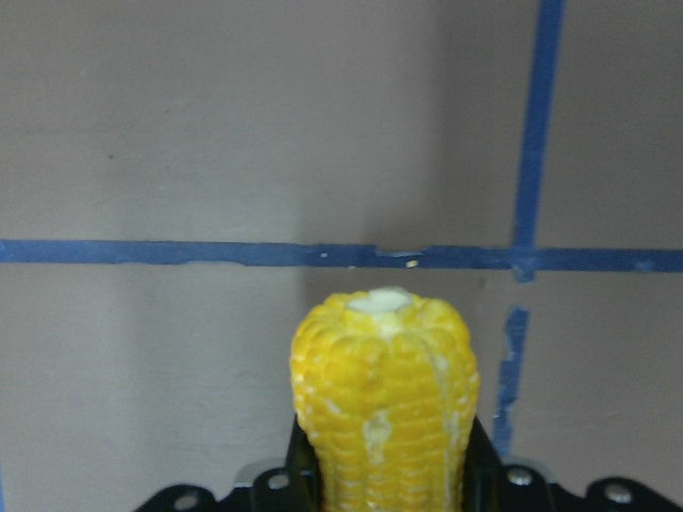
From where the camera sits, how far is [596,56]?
0.681ft

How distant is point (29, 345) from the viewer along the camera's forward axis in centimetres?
23.2

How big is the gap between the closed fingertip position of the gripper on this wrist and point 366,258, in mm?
85

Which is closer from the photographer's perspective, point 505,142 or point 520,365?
point 505,142

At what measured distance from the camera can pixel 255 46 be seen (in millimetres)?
206

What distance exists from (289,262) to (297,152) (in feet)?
0.162

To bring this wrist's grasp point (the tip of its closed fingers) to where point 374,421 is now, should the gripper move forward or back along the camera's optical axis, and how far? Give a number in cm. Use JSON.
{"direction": "back", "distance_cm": 4.0}

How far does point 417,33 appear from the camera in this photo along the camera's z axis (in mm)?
206

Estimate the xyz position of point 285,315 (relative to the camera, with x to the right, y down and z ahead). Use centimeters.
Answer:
(-2.8, 2.8, 22.9)

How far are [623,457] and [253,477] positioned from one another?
0.209 m

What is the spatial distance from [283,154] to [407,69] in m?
0.063

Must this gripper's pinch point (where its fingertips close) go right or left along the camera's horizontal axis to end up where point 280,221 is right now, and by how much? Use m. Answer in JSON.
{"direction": "left", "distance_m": 0.041}

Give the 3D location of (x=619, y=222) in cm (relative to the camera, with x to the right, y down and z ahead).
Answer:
(12.3, -1.5, 22.2)

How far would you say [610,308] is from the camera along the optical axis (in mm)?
230

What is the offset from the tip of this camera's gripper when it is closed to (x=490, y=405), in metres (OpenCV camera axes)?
(0.058, 0.015, 0.078)

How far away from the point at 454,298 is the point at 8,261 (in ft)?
0.669

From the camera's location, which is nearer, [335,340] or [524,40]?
[335,340]

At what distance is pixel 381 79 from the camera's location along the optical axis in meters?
0.209

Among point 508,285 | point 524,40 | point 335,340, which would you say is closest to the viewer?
point 335,340

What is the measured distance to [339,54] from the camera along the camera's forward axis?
0.207 meters

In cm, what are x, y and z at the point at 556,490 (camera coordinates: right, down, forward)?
(4.9, 5.5, 11.5)

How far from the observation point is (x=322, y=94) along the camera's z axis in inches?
8.27

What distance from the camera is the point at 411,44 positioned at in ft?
0.677

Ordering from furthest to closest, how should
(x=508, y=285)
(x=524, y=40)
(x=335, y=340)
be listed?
1. (x=508, y=285)
2. (x=524, y=40)
3. (x=335, y=340)

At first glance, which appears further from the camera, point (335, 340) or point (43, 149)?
point (43, 149)

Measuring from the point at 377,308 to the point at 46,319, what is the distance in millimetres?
177

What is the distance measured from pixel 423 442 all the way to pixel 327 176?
0.416 ft
